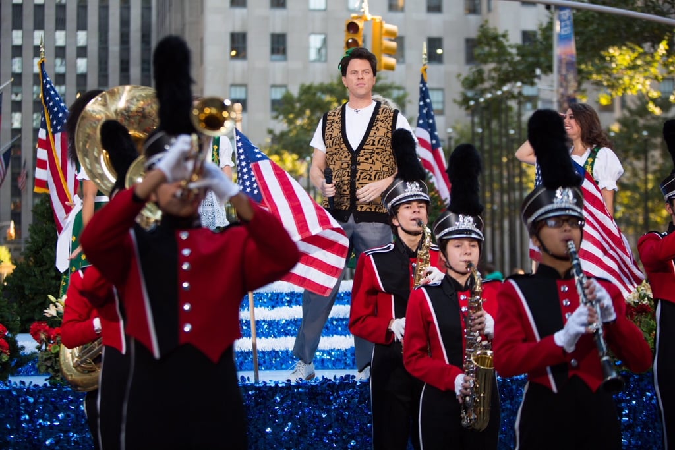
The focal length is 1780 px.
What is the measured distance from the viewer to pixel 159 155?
7.31 m

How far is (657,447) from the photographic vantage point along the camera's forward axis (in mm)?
14254

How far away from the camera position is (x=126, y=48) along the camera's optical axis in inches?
3102

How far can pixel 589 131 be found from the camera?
15.1m

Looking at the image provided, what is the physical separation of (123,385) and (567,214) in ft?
8.24

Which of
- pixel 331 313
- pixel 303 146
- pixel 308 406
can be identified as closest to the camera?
pixel 308 406

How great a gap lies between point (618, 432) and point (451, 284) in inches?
80.2

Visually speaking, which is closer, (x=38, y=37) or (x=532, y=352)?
(x=532, y=352)

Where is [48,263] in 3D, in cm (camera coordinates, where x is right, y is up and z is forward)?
(-323, -43, 1982)

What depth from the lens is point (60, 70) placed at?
47902 mm

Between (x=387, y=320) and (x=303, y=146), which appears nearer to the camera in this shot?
(x=387, y=320)

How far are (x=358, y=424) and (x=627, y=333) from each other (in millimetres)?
5488

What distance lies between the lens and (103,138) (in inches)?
358

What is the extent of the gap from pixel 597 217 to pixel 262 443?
3.38 metres

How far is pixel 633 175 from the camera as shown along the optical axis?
60.6 meters

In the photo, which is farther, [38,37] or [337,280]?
[38,37]

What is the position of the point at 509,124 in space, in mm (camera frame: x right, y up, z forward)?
(7003, 4097, 72118)

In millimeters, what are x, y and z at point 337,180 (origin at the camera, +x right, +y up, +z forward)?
(-3, 369, 14612)

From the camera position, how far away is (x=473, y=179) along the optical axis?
34.4 feet

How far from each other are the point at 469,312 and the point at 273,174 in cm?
575

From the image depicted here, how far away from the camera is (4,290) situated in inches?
757

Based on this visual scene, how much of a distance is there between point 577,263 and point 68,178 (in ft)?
39.9

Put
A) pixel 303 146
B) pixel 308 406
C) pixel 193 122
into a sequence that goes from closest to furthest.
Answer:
pixel 193 122
pixel 308 406
pixel 303 146
